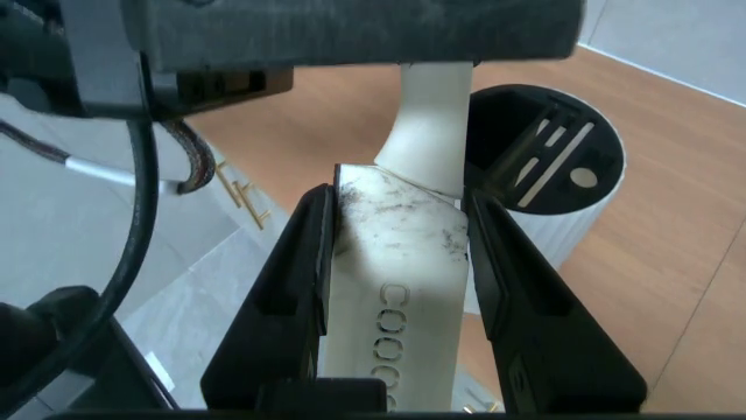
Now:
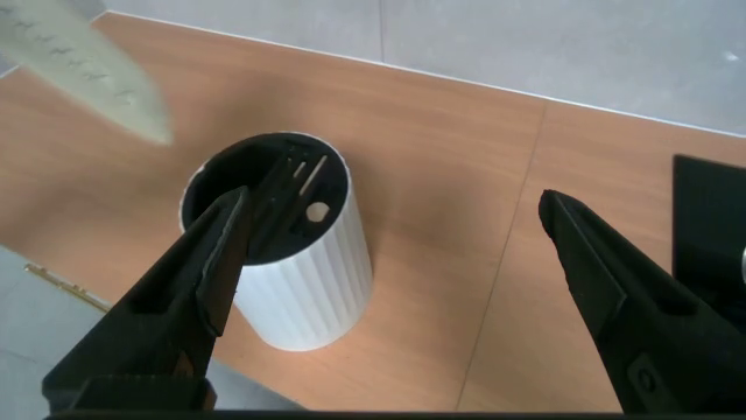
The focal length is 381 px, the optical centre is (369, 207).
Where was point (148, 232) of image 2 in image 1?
[331, 158]
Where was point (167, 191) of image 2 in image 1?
[351, 125]
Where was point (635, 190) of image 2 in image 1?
out of view
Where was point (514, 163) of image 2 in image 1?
[740, 189]
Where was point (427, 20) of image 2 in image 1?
[674, 4]
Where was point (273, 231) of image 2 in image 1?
[537, 184]
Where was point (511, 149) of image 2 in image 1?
[737, 173]
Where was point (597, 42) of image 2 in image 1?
out of view
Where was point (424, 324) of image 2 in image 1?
[609, 330]
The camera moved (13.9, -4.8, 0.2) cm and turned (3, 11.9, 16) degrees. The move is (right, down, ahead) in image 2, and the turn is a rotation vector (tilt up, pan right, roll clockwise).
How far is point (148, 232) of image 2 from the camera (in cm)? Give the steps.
Match in image 1: (331, 158)
Lens distortion: small
Corrected for the turn = (331, 158) rotated by (-3, -11.9, -16) degrees = (240, 200)
Parallax in x = 240 - 148 = 92 px
Pixels from centre = 240 - 369 = -129 px
Depth = (focal length × move right - pixels from centre × move ahead) / parallax = (381 × 13.9 - (-129) × 0.2) / 92 = (5295.9 - (-25.8)) / 92 = 5321.7 / 92 = 57.8 cm
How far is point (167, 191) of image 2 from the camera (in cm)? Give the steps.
Match in image 1: (351, 125)
Lens distortion: small
Corrected for the turn = (351, 125) rotated by (-3, -11.9, -16) degrees = (251, 162)
Parallax in x = 251 - 167 = 84 px
Pixels from centre = 251 - 369 = -118 px
Depth = (focal length × move right - pixels from centre × move ahead) / parallax = (381 × 13.9 - (-118) × 0.2) / 84 = (5295.9 - (-23.6)) / 84 = 5319.5 / 84 = 63.3 cm
